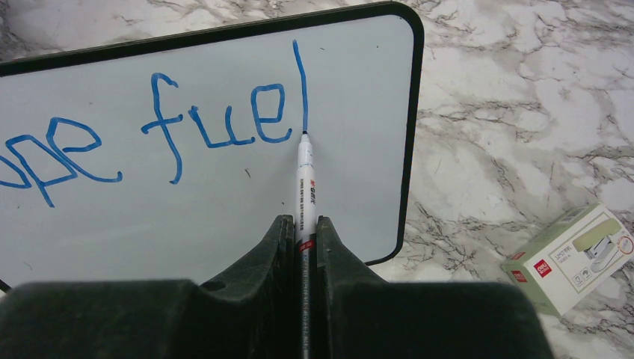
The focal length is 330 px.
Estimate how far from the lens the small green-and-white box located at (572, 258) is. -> The range from the camera to the small green-and-white box located at (572, 258) is 29.7 cm.
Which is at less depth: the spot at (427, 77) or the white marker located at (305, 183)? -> In this photo, of the spot at (427, 77) and the white marker located at (305, 183), the one closer to the camera is the white marker located at (305, 183).
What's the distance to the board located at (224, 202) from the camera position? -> In this image, the depth of the board located at (224, 202) is roughly 21.3 cm.
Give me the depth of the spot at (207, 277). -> The spot at (207, 277) sits 25.9 cm from the camera.
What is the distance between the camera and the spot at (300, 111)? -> Judging by eye, the spot at (300, 111) is 18.2 cm from the camera.
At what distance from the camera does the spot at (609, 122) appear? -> From the viewpoint of this photo, the spot at (609, 122) is 37.8 cm away.
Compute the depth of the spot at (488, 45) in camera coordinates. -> Relative to the camera, the spot at (488, 45) sits at a depth of 39.6 cm.
